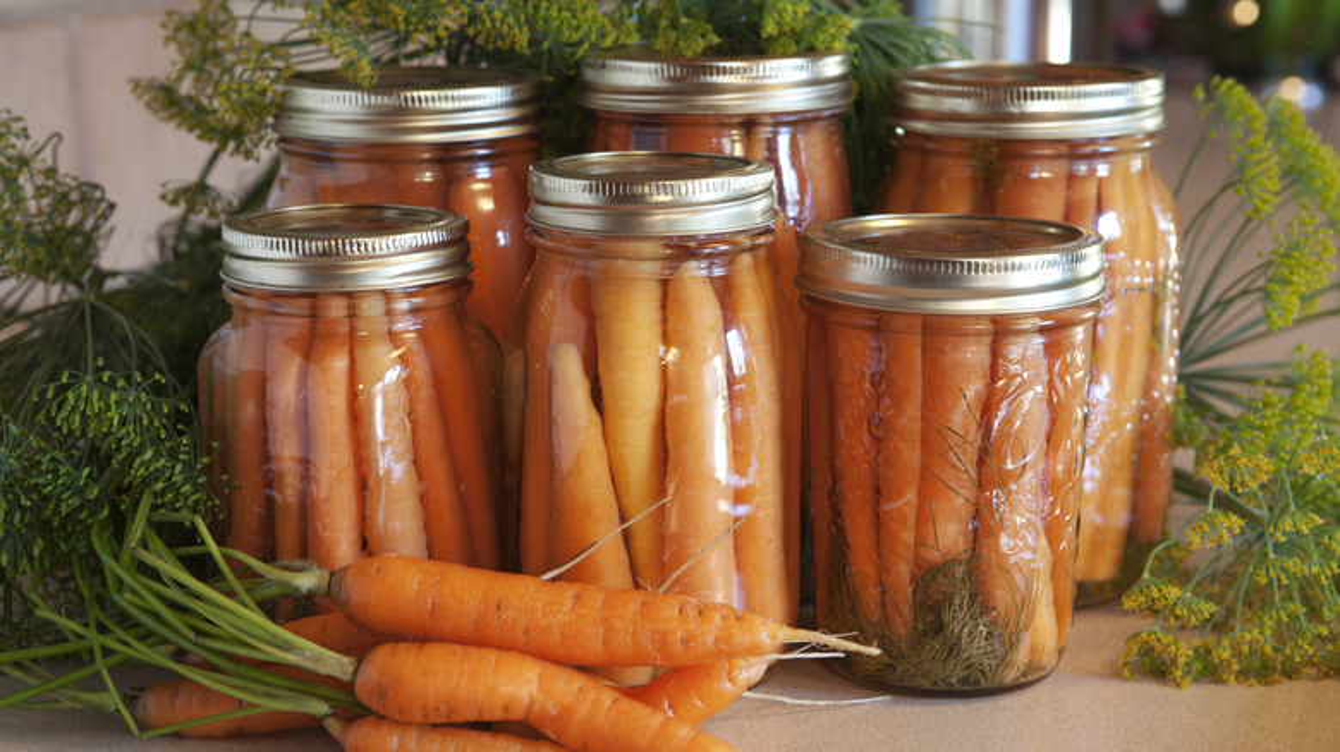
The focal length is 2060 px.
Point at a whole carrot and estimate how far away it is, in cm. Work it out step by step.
Pixel: (545, 613)
Edge pixels: (272, 577), (875, 649)
Size in the image = sqrt((875 - 272)^2 + (649 - 577)^2) = 607 px
Real size: about 17.4 cm
Distance = focal length * real size / size in the image = 2060 * 17.4 / 607 = 59.1 cm
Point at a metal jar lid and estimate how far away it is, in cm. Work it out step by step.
Pixel: (952, 263)
Edge pixels: (801, 260), (1100, 266)
Size in the image = sqrt((1100 - 801)^2 + (266 - 260)^2) = 299 px
Real size: about 8.7 cm
Distance = focal length * real size / size in the image = 2060 * 8.7 / 299 = 59.9 cm
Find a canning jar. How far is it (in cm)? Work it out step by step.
Pixel: (1083, 186)
Edge pixels: (1005, 67), (1160, 536)
Size in the image = sqrt((1160 - 1005)^2 + (536 - 67)^2) = 494 px
Real size: about 16.1 cm
Distance = focal length * real size / size in the image = 2060 * 16.1 / 494 = 67.1 cm
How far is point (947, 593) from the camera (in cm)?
61.1
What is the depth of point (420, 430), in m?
0.611
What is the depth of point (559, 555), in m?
0.616
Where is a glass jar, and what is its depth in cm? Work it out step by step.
Pixel: (755, 131)
Edge pixels: (693, 59), (796, 574)
Size in the image = sqrt((796 - 693)^2 + (574 - 59)^2) = 525 px
Real size: about 17.0 cm
Distance = focal length * real size / size in the image = 2060 * 17.0 / 525 = 66.7 cm
